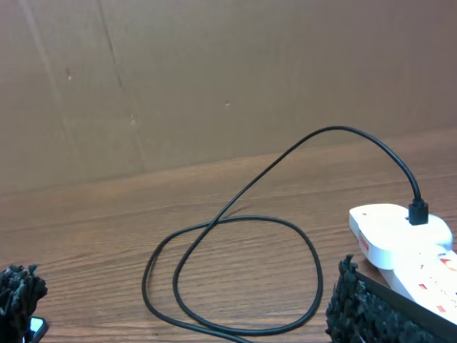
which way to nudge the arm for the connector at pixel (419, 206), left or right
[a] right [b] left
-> a
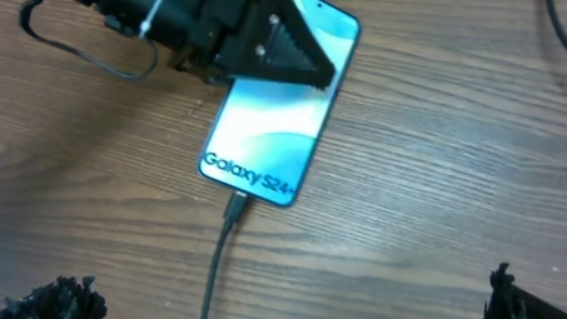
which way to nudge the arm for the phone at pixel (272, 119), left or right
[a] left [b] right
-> a
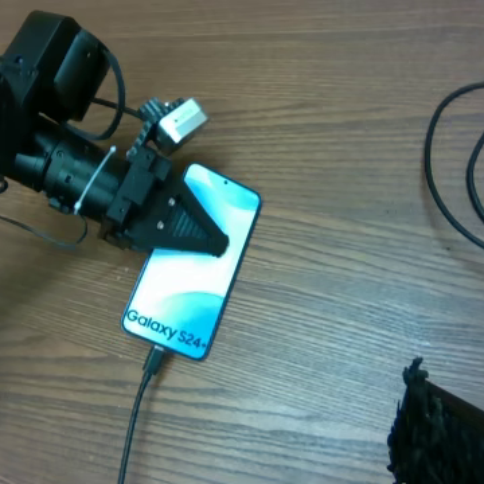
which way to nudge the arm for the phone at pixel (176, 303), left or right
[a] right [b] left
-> b
